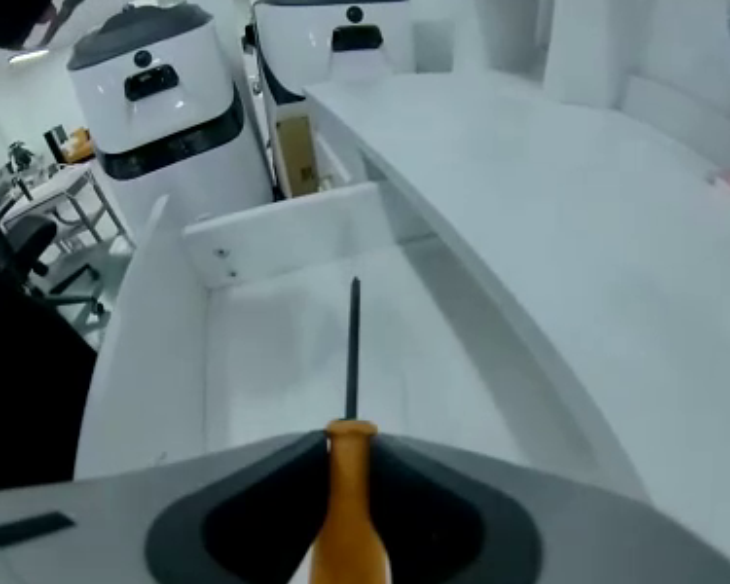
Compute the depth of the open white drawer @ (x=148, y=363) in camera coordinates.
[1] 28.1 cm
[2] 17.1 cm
[2]

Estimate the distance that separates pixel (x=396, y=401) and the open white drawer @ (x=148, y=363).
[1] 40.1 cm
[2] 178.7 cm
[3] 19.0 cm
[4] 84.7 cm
[3]

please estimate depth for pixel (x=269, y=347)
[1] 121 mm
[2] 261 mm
[2]

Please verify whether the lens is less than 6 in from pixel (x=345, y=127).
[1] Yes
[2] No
[2]

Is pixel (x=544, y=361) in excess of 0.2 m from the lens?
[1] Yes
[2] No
[2]

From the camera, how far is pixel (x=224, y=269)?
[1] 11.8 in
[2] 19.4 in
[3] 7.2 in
[1]

